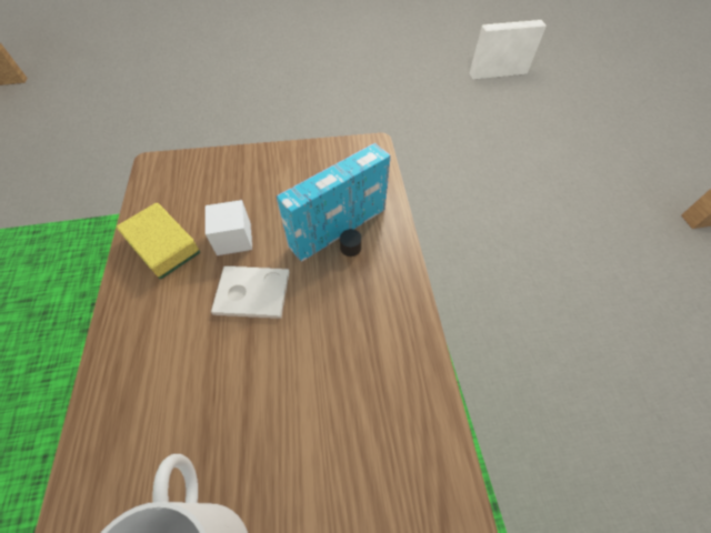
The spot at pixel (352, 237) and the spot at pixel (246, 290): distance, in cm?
15.2
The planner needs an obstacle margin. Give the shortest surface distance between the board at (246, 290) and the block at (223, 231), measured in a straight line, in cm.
2.5
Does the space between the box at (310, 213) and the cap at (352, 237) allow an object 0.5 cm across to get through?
Yes
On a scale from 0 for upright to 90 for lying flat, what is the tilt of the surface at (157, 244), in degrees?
90
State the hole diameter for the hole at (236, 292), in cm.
2.3
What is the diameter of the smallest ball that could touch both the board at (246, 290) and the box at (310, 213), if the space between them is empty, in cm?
2.2
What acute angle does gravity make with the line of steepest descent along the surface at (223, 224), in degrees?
89
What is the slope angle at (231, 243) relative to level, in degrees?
90
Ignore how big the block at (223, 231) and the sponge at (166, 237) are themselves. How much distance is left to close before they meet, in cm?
2.1
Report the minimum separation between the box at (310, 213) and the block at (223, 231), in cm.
4.9
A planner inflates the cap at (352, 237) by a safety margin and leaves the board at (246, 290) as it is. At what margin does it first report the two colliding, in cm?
7.4
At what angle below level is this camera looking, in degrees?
57
